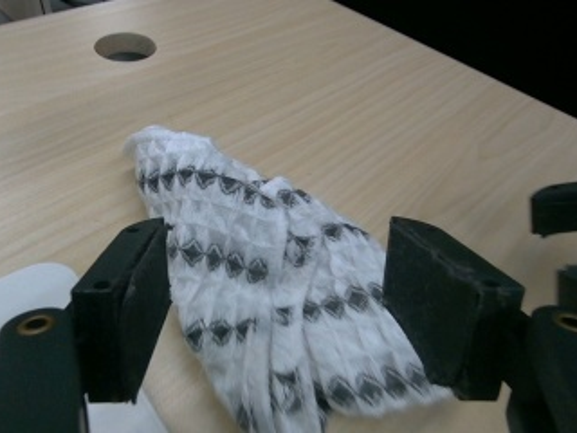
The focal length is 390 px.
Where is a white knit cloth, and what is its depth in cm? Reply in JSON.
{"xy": [296, 338], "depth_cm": 14.6}
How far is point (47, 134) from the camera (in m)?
0.245
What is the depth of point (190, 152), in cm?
17.6
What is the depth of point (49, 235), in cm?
19.7
